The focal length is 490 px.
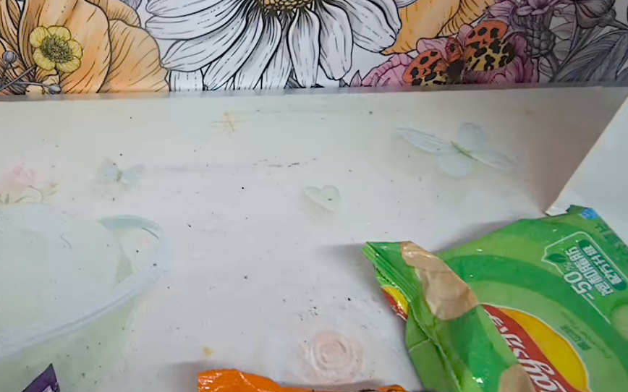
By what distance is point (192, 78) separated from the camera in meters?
0.590

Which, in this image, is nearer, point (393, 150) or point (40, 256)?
point (40, 256)

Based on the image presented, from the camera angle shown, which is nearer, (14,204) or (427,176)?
(14,204)

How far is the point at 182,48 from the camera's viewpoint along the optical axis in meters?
0.558

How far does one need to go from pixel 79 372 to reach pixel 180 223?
14.8 centimetres

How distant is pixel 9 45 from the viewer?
474mm

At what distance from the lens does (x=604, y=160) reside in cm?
48.8

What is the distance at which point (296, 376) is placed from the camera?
34.7 centimetres

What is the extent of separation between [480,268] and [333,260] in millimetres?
111

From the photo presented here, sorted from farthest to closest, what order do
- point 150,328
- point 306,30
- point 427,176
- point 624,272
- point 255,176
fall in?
1. point 306,30
2. point 427,176
3. point 255,176
4. point 624,272
5. point 150,328

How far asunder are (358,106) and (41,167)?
14.78 inches

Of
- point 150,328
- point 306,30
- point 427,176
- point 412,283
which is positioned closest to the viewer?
point 150,328

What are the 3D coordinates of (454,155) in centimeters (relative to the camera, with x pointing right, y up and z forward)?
(14.0, 4.4, 58.6)

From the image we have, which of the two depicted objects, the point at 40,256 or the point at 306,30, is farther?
the point at 306,30

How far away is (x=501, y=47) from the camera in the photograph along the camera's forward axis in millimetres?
739

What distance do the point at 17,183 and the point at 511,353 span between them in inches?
15.52

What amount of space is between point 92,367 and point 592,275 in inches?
14.42

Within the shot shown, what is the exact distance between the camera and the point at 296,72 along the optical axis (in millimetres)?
642

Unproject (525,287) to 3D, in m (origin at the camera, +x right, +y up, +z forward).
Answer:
(0.148, -0.061, 0.434)

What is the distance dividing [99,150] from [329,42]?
32.2 centimetres

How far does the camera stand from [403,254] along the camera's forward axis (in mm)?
395

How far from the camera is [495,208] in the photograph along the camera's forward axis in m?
0.534

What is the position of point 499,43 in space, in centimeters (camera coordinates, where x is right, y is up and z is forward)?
(23.3, 19.4, 73.3)
